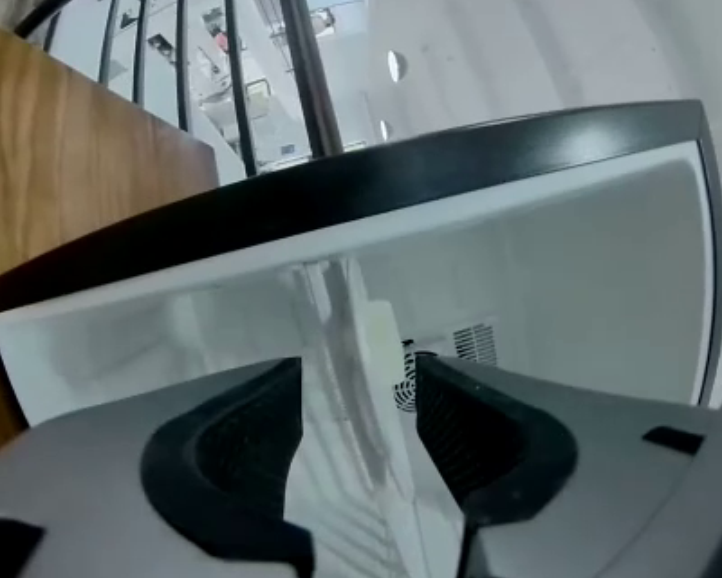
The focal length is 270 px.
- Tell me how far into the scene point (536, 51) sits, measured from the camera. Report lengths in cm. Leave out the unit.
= 281.9
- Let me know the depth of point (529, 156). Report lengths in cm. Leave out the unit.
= 9.0
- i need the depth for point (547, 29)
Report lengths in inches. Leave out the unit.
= 95.4
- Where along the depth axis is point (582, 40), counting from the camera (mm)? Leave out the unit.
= 2080
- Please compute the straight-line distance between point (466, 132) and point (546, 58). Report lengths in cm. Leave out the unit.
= 517.4
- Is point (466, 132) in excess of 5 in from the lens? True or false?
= false
